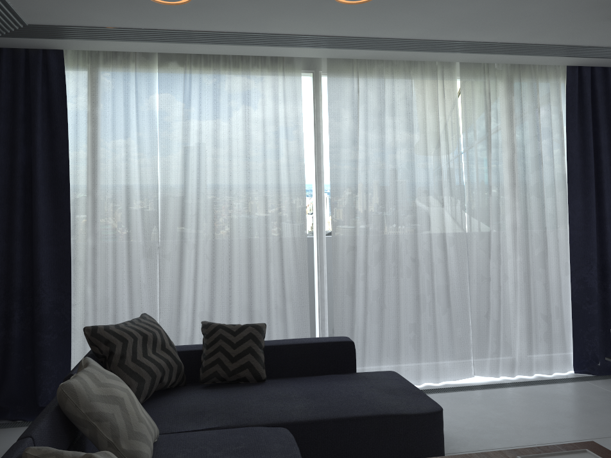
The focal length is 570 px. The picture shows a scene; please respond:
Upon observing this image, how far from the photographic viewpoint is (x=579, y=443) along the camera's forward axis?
2.40m

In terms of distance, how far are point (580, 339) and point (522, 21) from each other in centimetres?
267

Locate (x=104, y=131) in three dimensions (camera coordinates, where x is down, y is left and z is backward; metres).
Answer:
(-0.72, 1.49, -4.16)

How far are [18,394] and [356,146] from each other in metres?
2.96

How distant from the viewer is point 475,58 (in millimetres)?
4391

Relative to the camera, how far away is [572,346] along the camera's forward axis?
4.75m

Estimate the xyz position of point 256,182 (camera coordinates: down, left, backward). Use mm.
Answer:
(-360, 379, -4360)

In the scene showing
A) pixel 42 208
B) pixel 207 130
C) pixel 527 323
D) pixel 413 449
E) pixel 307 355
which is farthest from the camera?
pixel 527 323

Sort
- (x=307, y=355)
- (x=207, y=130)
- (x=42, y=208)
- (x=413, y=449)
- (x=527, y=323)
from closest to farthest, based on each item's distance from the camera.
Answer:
(x=413, y=449) → (x=307, y=355) → (x=42, y=208) → (x=207, y=130) → (x=527, y=323)

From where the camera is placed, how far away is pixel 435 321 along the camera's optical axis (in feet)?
14.8

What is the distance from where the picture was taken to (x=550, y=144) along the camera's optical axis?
469cm

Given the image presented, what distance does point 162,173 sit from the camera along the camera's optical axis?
420 centimetres

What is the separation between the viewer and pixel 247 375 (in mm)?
3444

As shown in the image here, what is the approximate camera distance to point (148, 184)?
13.8 feet

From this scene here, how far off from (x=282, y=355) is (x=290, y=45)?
2.13 metres

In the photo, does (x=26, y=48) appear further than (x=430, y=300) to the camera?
No

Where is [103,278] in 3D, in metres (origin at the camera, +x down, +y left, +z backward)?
(0.35, 1.46, -4.14)

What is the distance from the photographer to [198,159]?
13.9ft

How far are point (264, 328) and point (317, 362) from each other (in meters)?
0.41

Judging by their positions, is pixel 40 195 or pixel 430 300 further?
pixel 430 300

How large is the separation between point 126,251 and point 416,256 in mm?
2185

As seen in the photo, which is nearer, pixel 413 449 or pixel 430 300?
pixel 413 449

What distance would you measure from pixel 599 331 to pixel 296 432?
3096 mm
